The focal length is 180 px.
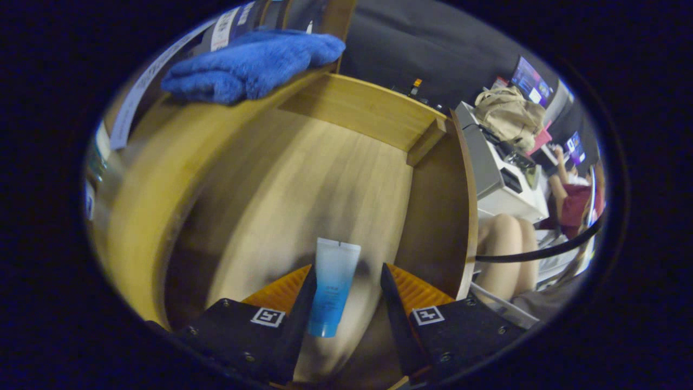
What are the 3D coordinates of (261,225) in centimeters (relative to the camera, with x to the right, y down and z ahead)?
(-11.0, 3.2, 19.7)

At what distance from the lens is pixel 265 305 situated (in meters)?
0.08

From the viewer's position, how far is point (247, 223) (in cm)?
19.3

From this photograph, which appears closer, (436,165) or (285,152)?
(436,165)

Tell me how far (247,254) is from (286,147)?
0.18 meters

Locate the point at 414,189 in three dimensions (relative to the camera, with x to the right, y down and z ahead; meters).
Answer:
(0.094, -0.020, 0.247)

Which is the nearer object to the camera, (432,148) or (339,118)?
(432,148)

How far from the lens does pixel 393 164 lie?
27.6cm

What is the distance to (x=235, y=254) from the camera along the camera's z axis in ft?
0.57

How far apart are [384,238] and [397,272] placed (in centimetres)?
9.2

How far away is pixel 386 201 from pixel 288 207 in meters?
0.13

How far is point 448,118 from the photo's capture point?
0.20 m

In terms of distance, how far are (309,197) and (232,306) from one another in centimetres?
17.8

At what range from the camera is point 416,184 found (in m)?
0.25

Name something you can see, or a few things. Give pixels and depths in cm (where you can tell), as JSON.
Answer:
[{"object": "white cabinet", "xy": [501, 181], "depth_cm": 31.1}, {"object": "black cable", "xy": [541, 252]}, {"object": "wooden drawer", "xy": [364, 110], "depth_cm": 23.2}, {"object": "white-and-blue tube", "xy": [334, 284]}, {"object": "beige bag", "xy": [510, 112]}, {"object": "folded blue cloth", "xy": [254, 64]}]

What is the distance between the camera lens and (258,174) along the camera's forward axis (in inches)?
8.76

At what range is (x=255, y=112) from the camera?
11.3 cm

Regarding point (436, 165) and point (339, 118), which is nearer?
point (436, 165)
